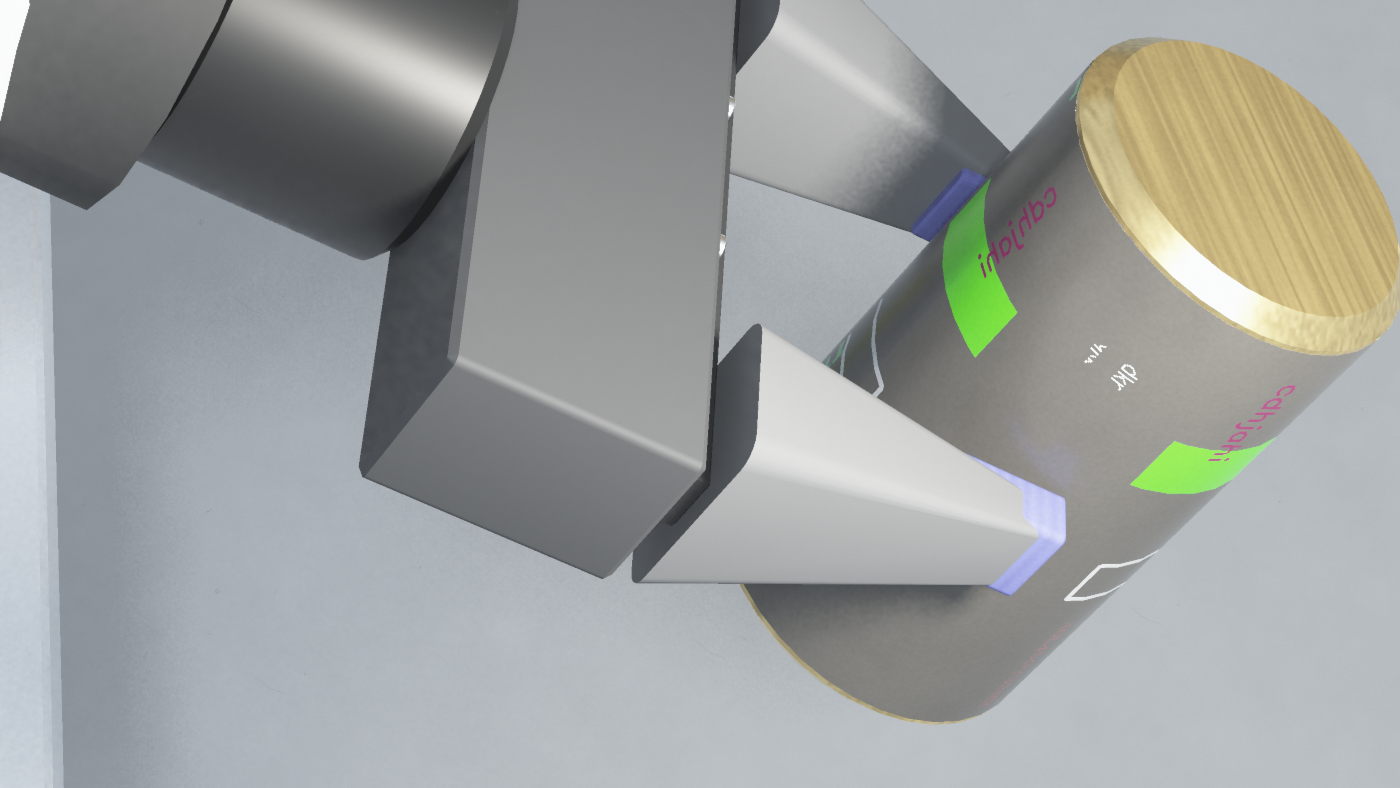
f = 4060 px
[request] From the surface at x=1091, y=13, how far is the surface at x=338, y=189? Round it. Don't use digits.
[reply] four feet
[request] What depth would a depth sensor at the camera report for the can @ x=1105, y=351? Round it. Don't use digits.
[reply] two feet
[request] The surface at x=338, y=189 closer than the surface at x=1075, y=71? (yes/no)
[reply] yes
